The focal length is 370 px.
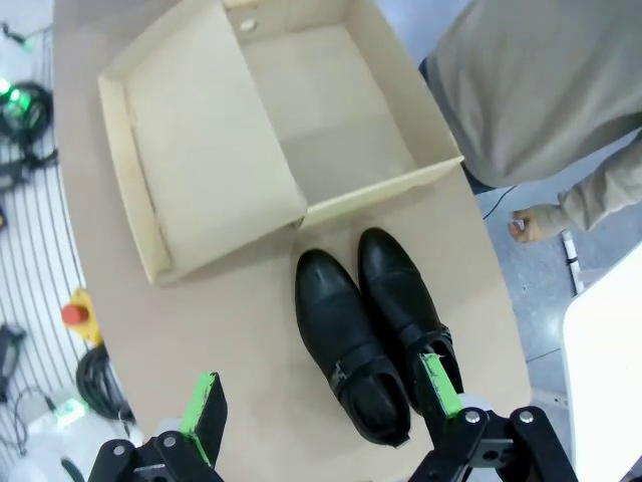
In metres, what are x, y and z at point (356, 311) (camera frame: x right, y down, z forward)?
(0.052, 0.068, 0.419)

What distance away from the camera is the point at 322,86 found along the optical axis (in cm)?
49.8

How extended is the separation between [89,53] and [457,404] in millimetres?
706

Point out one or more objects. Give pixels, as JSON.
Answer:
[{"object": "shoes", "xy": [371, 342]}]

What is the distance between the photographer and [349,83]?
0.50 m

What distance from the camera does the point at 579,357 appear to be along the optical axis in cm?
44.8

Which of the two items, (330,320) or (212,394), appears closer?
(212,394)

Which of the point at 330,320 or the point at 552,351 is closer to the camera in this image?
the point at 330,320

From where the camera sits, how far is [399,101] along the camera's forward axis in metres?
0.48

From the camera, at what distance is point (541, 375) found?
1284 mm

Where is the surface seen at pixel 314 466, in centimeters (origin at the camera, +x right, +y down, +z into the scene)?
(0.4, 29.4, 44.8)

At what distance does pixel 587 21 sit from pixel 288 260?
0.53m

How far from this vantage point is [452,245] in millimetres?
469

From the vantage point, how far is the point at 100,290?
0.47 meters

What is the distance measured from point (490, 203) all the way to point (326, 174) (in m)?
1.12

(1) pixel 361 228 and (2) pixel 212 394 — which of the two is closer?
(2) pixel 212 394

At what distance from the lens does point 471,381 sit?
0.45 m

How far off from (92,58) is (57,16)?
210 mm
